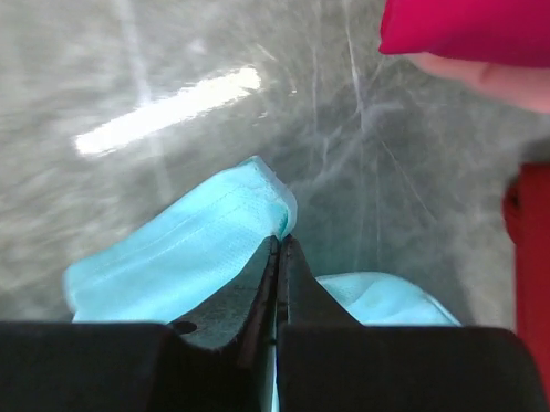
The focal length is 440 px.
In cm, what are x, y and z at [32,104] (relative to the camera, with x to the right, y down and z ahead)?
(-14.1, -5.9, 25.6)

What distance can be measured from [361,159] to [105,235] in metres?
0.168

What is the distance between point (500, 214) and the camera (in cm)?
23.1

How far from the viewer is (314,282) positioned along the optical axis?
0.103 m

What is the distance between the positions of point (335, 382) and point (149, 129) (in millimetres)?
237

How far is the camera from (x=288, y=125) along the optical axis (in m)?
0.233

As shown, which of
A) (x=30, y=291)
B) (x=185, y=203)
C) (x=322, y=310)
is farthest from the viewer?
(x=30, y=291)

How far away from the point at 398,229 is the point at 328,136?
67 millimetres

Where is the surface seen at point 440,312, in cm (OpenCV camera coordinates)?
(10.0, 6.4, 25.8)

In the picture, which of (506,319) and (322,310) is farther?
(506,319)

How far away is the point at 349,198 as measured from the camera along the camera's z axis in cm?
24.4

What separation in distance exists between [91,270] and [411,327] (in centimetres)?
29.0

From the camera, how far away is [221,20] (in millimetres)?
219

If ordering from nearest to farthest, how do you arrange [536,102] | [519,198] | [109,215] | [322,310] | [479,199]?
1. [322,310]
2. [536,102]
3. [519,198]
4. [479,199]
5. [109,215]

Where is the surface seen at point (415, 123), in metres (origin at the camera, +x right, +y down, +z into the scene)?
(0.073, -0.043, 0.221)

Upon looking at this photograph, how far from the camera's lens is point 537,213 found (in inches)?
8.06

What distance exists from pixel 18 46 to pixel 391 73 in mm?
204

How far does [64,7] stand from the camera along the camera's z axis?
0.756 ft

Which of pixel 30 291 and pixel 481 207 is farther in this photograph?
pixel 30 291

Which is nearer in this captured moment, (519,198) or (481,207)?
(519,198)

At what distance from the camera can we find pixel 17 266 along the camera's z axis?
1.006ft

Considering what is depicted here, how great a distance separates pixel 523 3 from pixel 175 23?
0.164 meters

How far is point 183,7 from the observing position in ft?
0.720
